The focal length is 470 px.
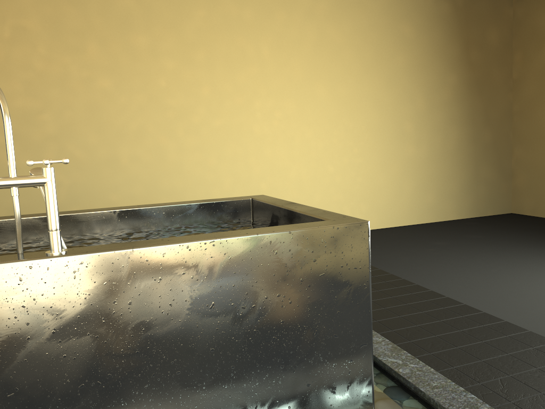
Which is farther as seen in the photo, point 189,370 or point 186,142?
point 186,142

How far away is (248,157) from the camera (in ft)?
15.9

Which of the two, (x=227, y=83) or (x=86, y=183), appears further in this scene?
(x=227, y=83)

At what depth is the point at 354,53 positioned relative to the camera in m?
5.16

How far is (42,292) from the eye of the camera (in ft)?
3.94

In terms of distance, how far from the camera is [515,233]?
4.84 meters

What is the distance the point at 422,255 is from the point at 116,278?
131 inches

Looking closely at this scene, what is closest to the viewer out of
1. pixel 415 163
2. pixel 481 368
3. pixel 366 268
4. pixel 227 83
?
pixel 366 268

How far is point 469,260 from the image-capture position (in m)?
3.88

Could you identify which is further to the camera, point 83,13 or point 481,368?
point 83,13

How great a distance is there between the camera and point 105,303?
125 cm

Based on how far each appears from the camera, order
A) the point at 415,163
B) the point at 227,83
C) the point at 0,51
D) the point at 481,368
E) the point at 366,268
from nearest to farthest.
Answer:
the point at 366,268, the point at 481,368, the point at 0,51, the point at 227,83, the point at 415,163

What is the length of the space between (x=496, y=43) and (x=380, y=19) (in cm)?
166

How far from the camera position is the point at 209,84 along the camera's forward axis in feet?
15.3

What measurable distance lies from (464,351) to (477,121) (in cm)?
426

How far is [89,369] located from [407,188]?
479 centimetres

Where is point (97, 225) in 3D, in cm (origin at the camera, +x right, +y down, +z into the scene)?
(-80, 13, 215)

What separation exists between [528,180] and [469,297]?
3.55 m

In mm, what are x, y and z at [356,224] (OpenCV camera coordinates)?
(267, 86, 1495)

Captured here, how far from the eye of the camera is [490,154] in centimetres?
592

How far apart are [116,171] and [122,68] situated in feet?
3.13

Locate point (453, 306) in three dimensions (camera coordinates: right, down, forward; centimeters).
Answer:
(108, 65, 283)

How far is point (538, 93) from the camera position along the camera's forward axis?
220 inches
